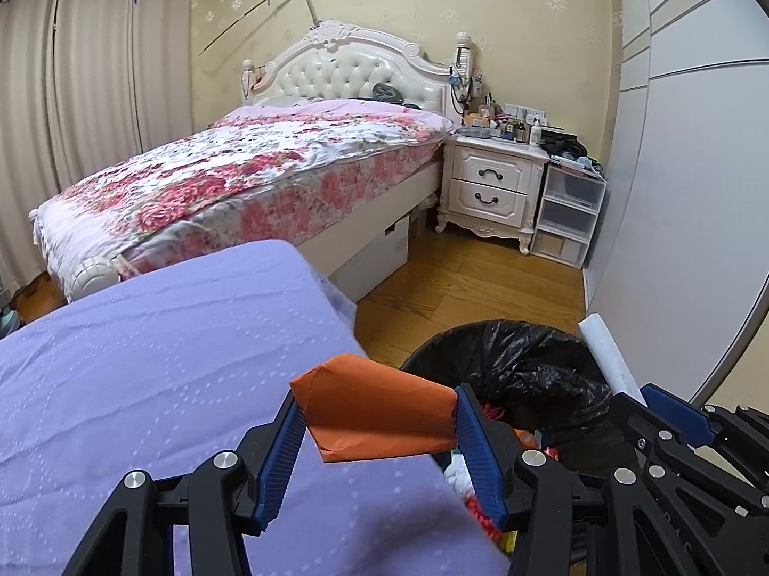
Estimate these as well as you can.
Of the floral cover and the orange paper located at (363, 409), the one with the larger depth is the floral cover.
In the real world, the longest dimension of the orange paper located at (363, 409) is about 54 mm.
